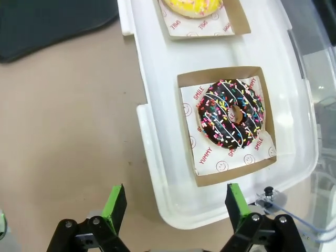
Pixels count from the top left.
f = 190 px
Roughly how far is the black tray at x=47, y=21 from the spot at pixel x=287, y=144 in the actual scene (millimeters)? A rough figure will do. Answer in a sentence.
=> I get 407 millimeters.
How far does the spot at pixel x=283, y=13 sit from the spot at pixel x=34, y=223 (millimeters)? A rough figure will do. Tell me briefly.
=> About 536 millimeters.
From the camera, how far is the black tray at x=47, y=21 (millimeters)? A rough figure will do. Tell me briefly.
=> Roughly 218 millimeters.
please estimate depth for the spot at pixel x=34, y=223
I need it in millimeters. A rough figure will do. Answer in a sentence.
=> It's roughly 225 millimeters from the lens.
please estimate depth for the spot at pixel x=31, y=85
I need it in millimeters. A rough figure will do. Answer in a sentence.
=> It's roughly 223 millimeters from the lens.
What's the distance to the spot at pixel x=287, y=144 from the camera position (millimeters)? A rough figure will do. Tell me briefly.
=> Roughly 247 millimeters from the viewpoint.
